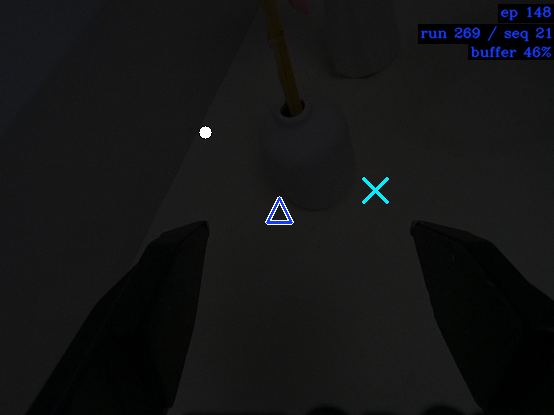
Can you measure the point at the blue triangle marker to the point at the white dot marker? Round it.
About 6 inches
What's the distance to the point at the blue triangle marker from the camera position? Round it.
About 12 inches
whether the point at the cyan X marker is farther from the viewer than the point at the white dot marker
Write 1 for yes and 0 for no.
0
